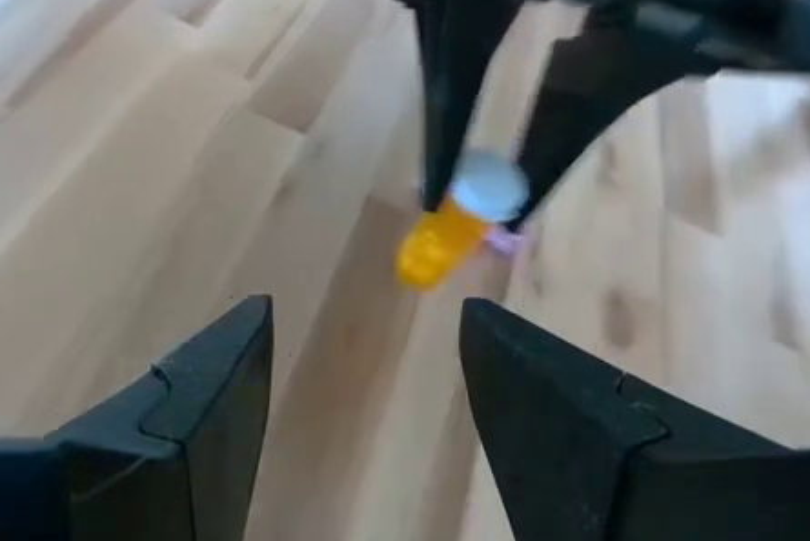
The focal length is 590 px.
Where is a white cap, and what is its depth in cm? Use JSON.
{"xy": [488, 190], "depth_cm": 20.5}
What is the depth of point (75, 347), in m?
0.24
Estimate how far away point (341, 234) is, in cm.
30.3
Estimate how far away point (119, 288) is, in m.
0.26
